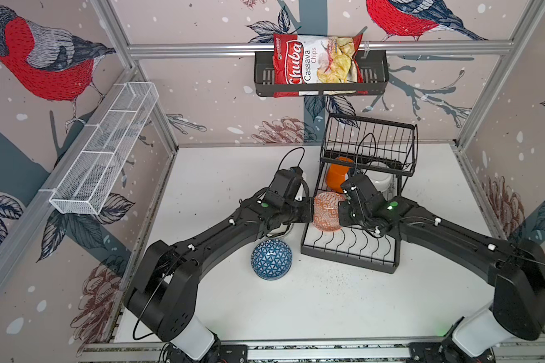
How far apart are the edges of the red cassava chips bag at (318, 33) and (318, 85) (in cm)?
14.2
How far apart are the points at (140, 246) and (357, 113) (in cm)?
90.8
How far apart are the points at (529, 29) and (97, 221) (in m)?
1.35
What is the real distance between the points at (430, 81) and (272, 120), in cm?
59.9
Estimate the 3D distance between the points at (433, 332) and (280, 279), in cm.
43.0
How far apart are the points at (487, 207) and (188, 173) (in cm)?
111.5
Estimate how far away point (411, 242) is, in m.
0.58
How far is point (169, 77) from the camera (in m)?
1.05
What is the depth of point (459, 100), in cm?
111.6
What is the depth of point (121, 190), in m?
0.96
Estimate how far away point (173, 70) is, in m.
1.02
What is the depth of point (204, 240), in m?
0.51
